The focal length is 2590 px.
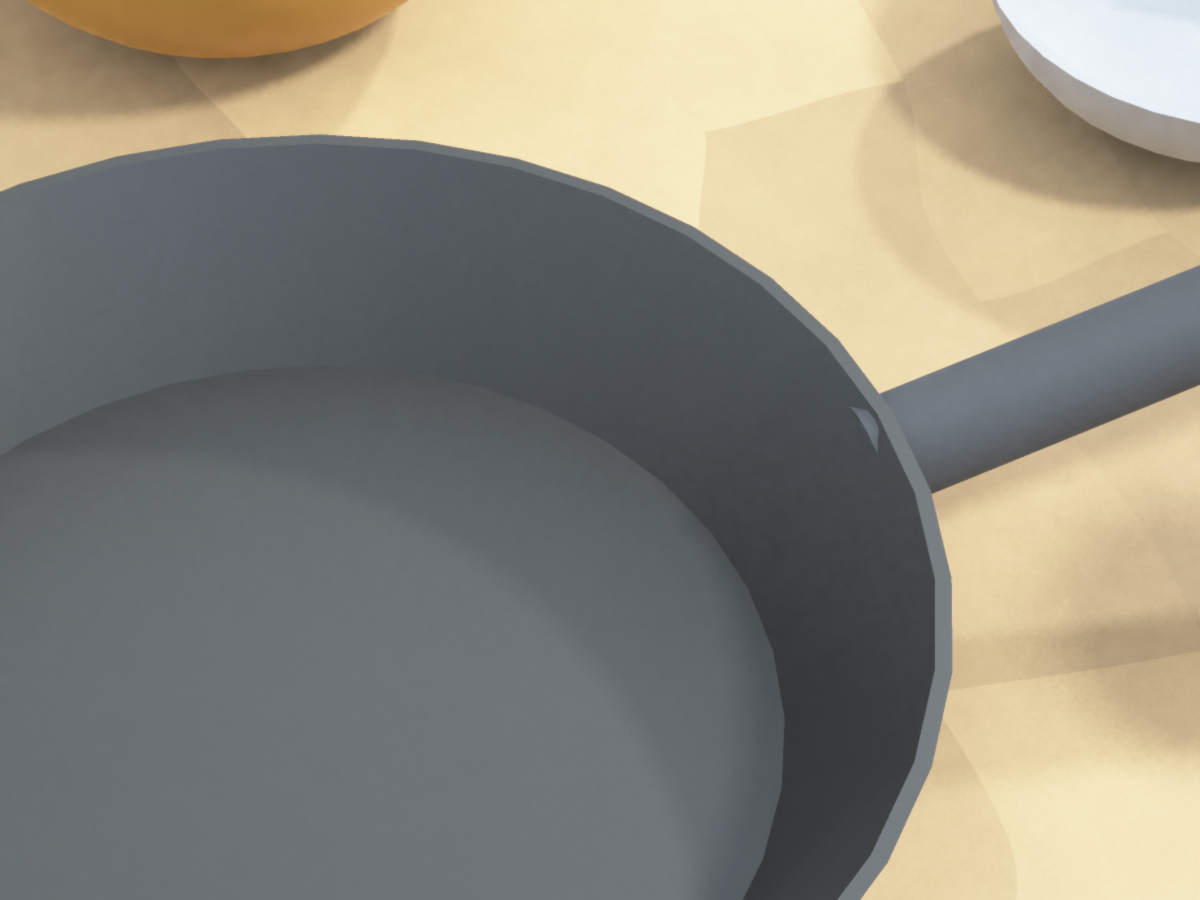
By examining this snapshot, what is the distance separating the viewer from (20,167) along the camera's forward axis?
59.9 centimetres

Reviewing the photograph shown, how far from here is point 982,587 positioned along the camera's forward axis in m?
0.52

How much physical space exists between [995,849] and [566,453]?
12.3 cm

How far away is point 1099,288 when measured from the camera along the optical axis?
0.57 metres

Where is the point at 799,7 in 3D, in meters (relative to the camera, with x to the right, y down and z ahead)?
(0.050, -0.110, 0.643)

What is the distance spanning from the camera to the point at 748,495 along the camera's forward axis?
51.1cm

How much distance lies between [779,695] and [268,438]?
122 millimetres

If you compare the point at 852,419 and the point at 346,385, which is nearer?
the point at 852,419

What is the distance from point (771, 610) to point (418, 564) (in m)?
0.07

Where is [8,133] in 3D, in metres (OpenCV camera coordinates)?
(-0.139, -0.074, 0.607)

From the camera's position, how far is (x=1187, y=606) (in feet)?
1.68

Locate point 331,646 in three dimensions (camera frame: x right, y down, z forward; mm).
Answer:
(-52, 38, 498)

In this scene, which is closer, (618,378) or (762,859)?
(762,859)

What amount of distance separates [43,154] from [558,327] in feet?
0.47

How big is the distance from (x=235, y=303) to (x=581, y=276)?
0.243 ft

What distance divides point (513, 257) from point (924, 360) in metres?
0.09

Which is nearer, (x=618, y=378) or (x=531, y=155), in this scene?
(x=618, y=378)

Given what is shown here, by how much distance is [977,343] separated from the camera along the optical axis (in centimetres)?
56.2

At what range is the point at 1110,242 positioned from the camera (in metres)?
0.58

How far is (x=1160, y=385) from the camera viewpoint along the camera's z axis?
0.49m

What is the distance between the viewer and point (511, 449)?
53.4 cm

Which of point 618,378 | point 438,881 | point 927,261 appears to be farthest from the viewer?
point 927,261

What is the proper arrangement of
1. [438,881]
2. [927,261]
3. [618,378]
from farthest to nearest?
[927,261] → [618,378] → [438,881]
